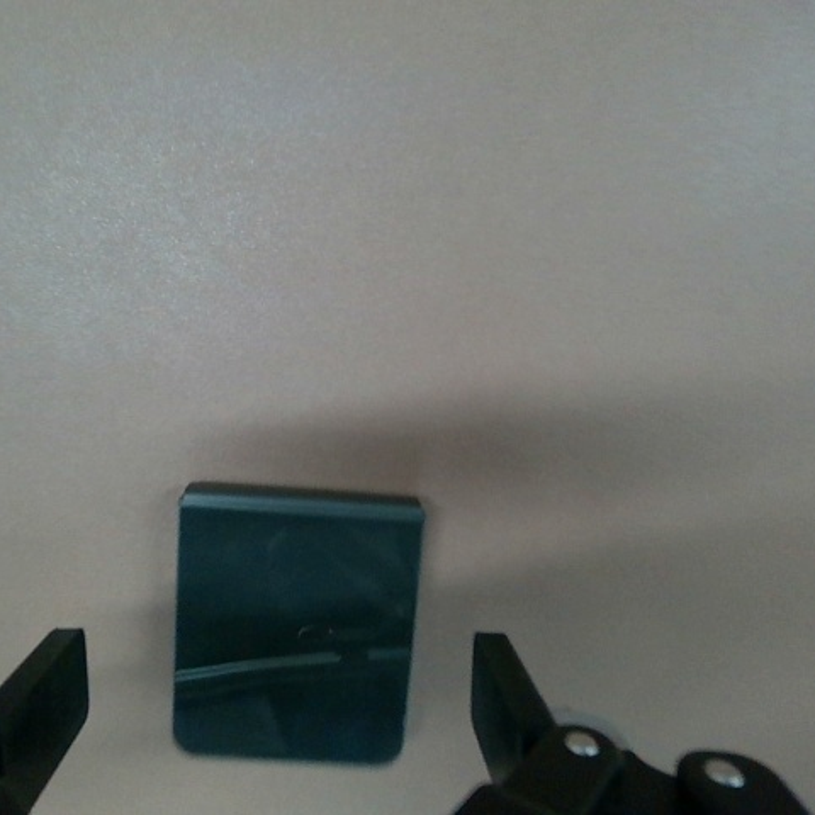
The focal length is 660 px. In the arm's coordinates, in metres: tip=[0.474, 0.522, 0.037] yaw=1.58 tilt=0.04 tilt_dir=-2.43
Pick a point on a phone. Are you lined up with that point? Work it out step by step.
Phone: at (297, 622)
Going straight down, the gripper lands at: (293, 603)
Gap right in the image ≈ 0.002 m
Gap up in the image ≈ -0.005 m
Image right, in the arm's axes = (cos(yaw), sin(yaw)) = (cos(1.58), sin(1.58)) = (-0.009, 1.000)
Image up, in the arm's axes = (-sin(yaw), cos(yaw)) = (-1.000, -0.009)
Move = gap right × image right + gap up × image up = 0.002 × (-0.009, 1.000) + (-0.005) × (-1.000, -0.009) = (0.005, 0.002) m
New position = tip + move = (0.474, 0.522) + (0.005, 0.002) = (0.479, 0.524) m
Distance to move = √(0.005² + 0.002²) = 0.005 m
Lined up (within 0.02 m)? 0.005 < 0.02, so yes
